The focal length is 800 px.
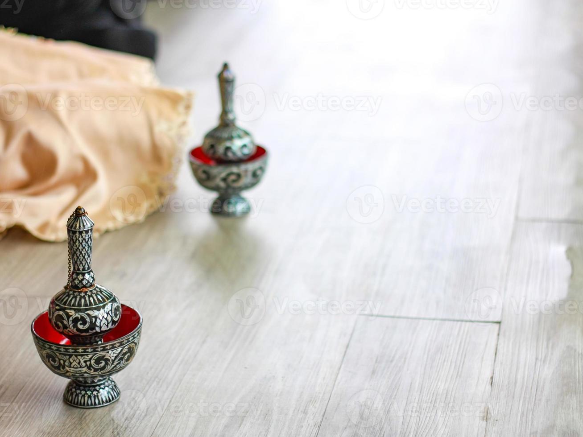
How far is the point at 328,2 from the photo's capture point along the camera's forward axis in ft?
15.2

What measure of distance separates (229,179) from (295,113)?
0.96 m

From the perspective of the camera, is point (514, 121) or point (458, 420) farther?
point (514, 121)

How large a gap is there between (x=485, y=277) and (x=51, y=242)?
1.09 meters

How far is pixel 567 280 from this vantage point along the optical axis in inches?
72.0

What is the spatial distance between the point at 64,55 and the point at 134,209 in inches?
24.1

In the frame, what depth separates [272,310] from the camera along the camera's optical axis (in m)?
1.74

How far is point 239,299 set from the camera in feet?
5.83

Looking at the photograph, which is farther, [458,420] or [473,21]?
[473,21]

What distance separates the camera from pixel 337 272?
1.90 metres

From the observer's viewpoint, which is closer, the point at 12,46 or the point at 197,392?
the point at 197,392

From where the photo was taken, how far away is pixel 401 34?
4018mm

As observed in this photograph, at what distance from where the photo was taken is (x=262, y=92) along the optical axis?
10.5 feet

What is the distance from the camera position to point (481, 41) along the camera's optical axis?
383 centimetres

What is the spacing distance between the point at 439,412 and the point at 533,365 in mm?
247

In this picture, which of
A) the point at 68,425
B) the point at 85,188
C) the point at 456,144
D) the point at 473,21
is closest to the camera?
the point at 68,425

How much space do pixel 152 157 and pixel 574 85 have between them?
180cm

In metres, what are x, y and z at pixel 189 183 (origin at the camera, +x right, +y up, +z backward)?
(-0.31, 0.11, -2.46)

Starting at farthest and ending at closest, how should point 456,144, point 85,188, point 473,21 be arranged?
point 473,21, point 456,144, point 85,188

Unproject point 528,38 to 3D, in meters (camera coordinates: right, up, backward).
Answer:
(1.14, 0.86, -3.85)

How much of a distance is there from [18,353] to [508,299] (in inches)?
40.9

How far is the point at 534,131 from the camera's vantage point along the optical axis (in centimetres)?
279

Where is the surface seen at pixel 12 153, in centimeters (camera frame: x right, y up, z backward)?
(-76, 18, -215)
